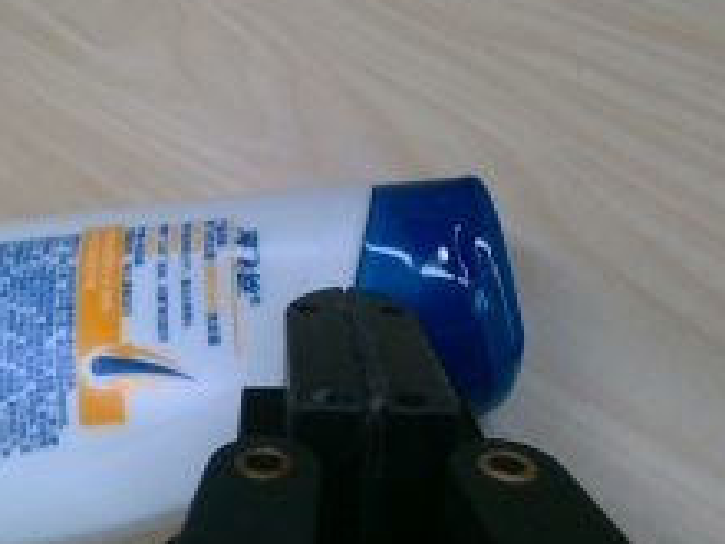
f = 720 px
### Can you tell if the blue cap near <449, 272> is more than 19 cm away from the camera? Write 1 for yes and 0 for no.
0

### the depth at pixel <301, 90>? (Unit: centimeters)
It's about 18.3 cm away.

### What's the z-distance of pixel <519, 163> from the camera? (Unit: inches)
Somewhere near 6.8 in.

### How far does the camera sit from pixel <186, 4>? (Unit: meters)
I'd say 0.198 m.

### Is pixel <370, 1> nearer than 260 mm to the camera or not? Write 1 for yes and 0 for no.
1

